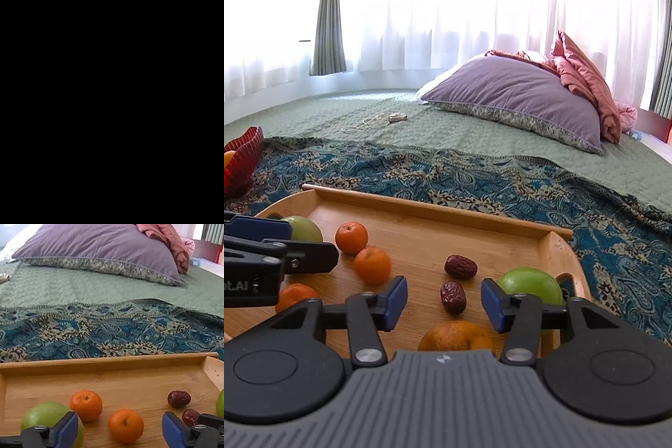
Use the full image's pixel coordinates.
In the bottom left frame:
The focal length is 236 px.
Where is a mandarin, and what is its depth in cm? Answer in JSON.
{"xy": [125, 425], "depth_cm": 21.1}
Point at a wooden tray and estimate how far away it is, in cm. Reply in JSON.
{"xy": [91, 360], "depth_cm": 31.4}
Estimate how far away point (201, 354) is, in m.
0.370
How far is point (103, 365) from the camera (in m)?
0.318
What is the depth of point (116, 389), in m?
0.296
